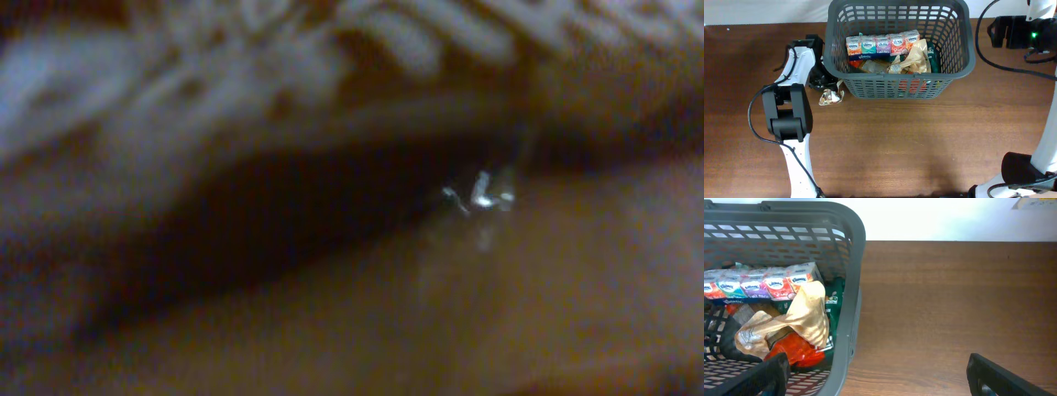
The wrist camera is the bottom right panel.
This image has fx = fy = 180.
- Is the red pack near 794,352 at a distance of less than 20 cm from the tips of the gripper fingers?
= Nope.
